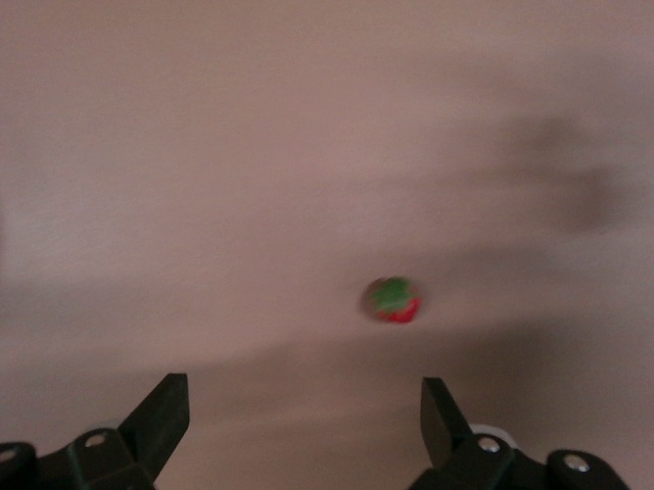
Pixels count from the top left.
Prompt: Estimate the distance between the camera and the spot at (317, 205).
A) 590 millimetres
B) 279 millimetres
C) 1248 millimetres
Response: B

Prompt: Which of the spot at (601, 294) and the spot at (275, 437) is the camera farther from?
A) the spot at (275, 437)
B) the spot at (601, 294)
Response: B

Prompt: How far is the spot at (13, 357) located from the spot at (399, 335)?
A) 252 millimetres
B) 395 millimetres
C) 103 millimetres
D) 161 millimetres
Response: A

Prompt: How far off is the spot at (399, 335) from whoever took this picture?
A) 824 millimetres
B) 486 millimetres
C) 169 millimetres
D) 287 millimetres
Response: D

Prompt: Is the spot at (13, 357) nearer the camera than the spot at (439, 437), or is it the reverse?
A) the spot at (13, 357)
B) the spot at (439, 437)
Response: B

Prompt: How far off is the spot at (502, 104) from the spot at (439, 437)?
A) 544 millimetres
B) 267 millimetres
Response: B

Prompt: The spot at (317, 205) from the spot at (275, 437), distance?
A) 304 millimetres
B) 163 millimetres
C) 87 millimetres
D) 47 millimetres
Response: B

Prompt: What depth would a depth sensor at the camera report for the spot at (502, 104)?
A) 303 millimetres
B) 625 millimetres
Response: A

